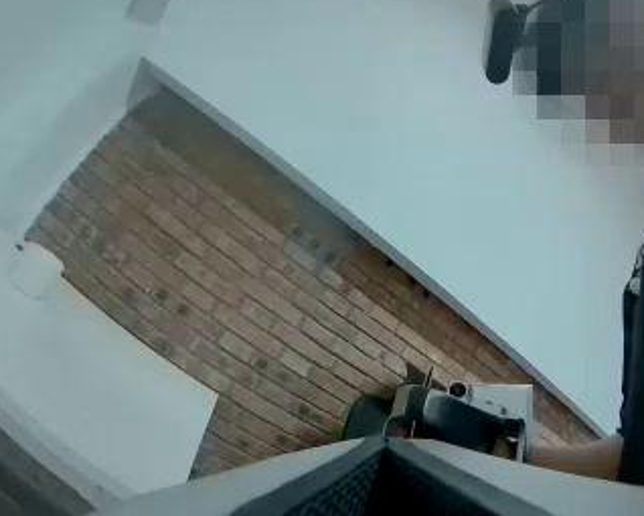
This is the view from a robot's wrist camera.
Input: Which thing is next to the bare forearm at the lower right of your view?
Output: A black and white device is next to the forearm.
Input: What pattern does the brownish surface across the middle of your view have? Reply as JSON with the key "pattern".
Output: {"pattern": "brick"}
Input: Looking at this photo, what's the depth of the spot at pixel <140, 290> (inches)? A rough figure will do.
Output: about 34 inches
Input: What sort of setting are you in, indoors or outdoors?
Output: Indoors
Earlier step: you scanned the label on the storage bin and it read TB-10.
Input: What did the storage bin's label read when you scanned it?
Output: TB-10
Input: Is the spot at pixel <588, 255> nearer the camera than the brick wall at <242, 302> is? Yes or no?
Output: no
Input: Estimate how far the brick wall at <242, 302> lies from the spot at pixel <361, 258> in the physical scene. (in inches) A rough figure will do.
Output: about 17 inches
